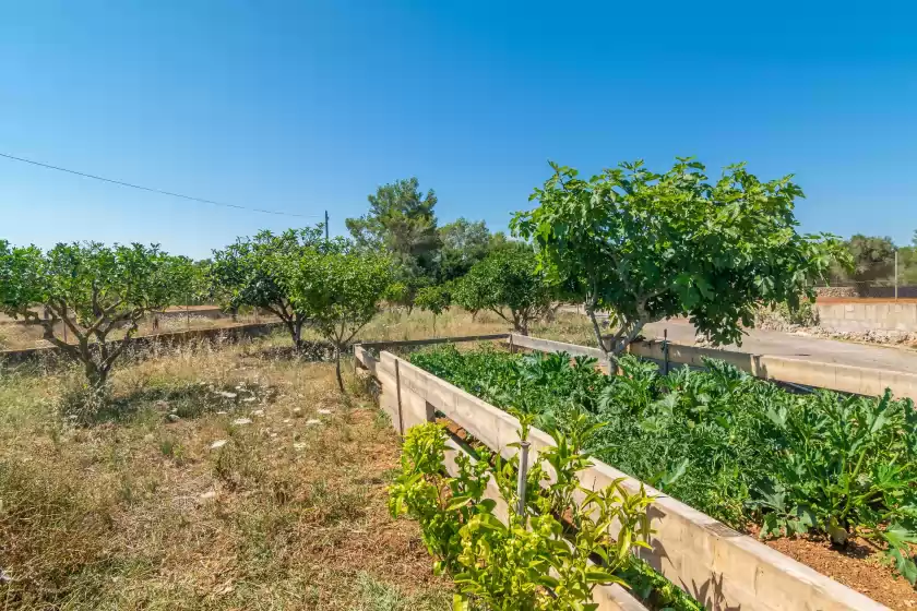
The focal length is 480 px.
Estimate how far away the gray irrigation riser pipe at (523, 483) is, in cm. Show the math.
Edges: (525, 440), (519, 516)
Actual span ≈ 34.4 cm
Span in the image = √((525 - 519)² + (516 - 440)²) = 76 px
Distance = focal length · actual span / span in the image = 480 · 34.4 / 76 = 217.3 cm
